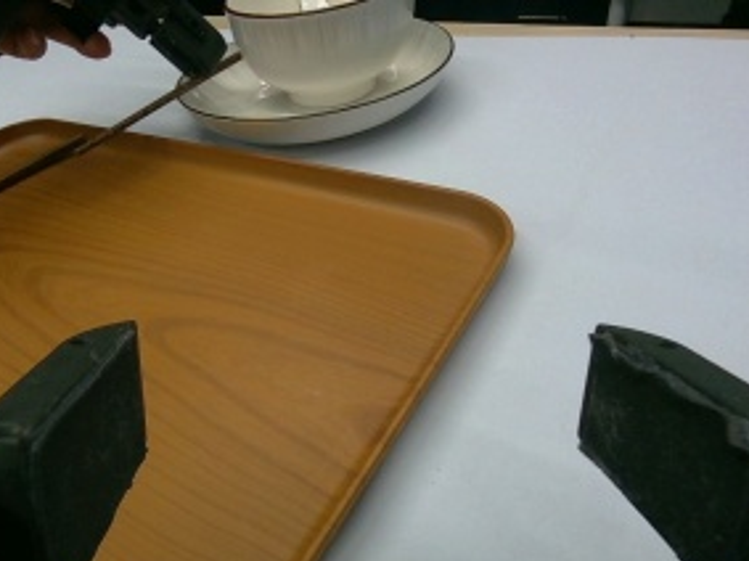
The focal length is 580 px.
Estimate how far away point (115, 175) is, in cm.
35.7
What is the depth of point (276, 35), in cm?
31.5
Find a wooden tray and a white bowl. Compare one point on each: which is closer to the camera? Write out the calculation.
Wooden tray: pixel (297, 273), depth ≈ 25.3 cm
White bowl: pixel (318, 51), depth ≈ 31.9 cm
Comparison: 25.3 < 31.9
Answer: wooden tray
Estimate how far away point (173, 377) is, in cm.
21.7
